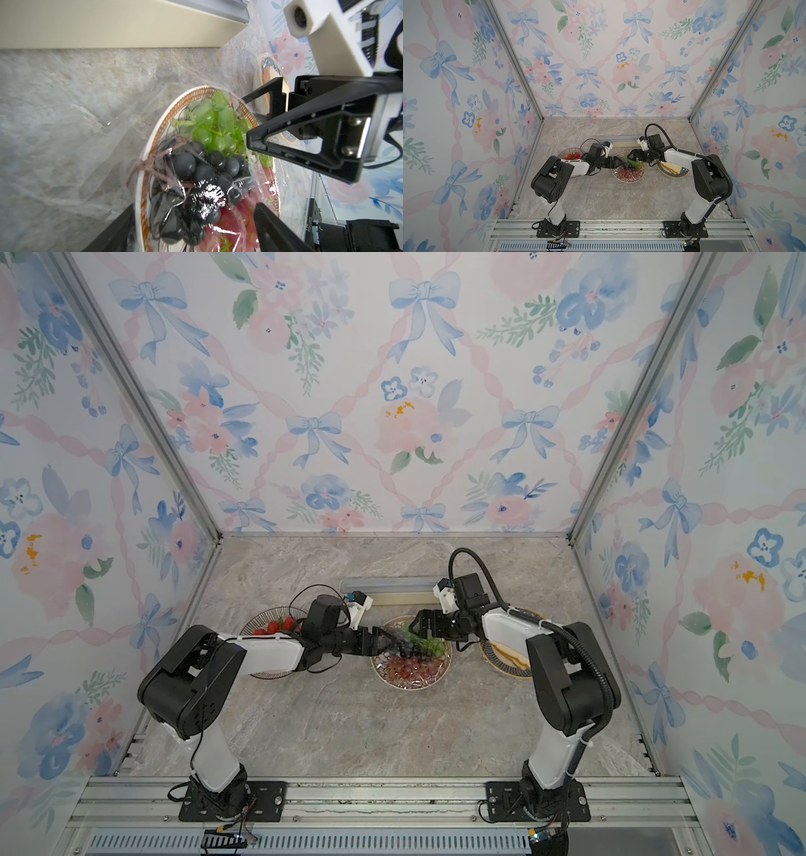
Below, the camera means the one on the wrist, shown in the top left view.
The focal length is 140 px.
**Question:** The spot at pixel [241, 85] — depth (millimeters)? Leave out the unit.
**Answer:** 290

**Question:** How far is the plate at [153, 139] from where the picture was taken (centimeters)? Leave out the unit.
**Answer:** 9.4

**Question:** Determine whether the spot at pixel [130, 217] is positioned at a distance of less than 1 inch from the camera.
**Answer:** no

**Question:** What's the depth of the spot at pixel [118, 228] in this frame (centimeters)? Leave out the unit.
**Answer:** 7.0

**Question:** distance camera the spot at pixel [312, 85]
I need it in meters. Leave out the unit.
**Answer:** 0.144

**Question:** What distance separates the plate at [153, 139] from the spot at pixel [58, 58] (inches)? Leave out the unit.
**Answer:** 3.5

